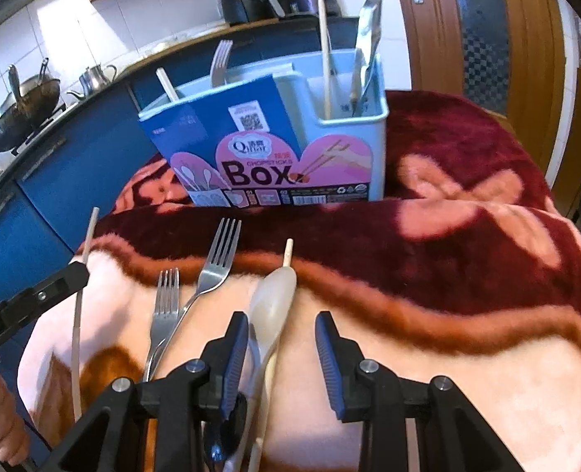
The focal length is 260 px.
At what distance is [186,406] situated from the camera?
5.3cm

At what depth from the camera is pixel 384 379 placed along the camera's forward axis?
0.070 metres

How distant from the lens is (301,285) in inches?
5.94

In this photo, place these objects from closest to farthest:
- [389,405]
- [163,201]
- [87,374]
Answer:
[389,405] → [87,374] → [163,201]

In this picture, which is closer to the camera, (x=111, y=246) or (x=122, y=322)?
(x=122, y=322)

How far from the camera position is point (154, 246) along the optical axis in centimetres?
21.2

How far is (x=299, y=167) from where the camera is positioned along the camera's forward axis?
0.574ft

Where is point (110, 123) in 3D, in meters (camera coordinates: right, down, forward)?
(-0.460, -0.304, 0.489)

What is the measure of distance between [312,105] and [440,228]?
4.58 inches

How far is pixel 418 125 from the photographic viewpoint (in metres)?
0.268

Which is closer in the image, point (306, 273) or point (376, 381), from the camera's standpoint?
point (376, 381)

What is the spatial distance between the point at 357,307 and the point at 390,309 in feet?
0.060

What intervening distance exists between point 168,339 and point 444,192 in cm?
25.5

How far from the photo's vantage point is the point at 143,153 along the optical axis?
1.965ft

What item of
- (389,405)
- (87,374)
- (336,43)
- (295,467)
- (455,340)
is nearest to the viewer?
(389,405)

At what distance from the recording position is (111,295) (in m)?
0.183

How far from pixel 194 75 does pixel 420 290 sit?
0.786 m

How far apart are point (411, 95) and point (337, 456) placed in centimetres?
47.7

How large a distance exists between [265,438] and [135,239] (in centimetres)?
22.4

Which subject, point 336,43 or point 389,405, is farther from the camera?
point 336,43

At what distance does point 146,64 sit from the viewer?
475 millimetres

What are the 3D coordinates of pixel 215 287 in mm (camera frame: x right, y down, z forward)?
(-50, 34, 162)

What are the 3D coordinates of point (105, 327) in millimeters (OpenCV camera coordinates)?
(-154, 74, 160)
